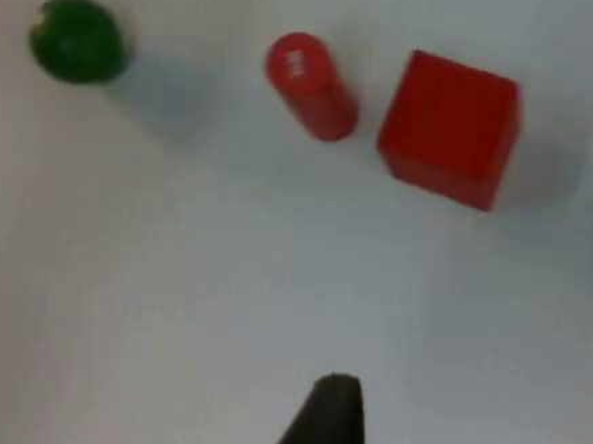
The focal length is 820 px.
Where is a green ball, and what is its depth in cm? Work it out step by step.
Pixel: (79, 39)
Edge pixels: (29, 39), (124, 39)
Size in pixels = 124 - 29 = 95 px
Real size ≈ 4.2 cm
Distance = focal length * real size / size in pixels = 820 * 4.2 / 95 = 36.3 cm
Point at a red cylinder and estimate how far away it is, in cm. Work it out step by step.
Pixel: (310, 85)
Edge pixels: (286, 103), (338, 72)
Size in pixels = sqrt((338 - 286)^2 + (103 - 72)^2) = 61 px
Real size ≈ 2.6 cm
Distance = focal length * real size / size in pixels = 820 * 2.6 / 61 = 35.0 cm
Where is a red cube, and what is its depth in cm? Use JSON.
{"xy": [449, 127], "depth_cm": 33.7}
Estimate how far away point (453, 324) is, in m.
0.364
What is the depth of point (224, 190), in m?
0.397
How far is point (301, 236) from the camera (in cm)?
38.5
